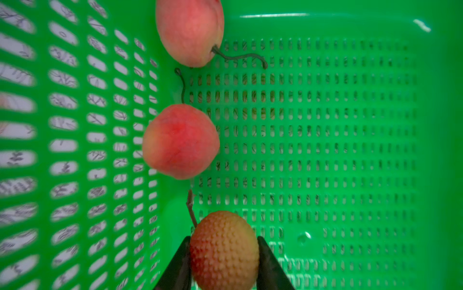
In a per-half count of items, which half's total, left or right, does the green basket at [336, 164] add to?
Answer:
right
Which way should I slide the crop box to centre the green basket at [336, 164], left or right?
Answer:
right
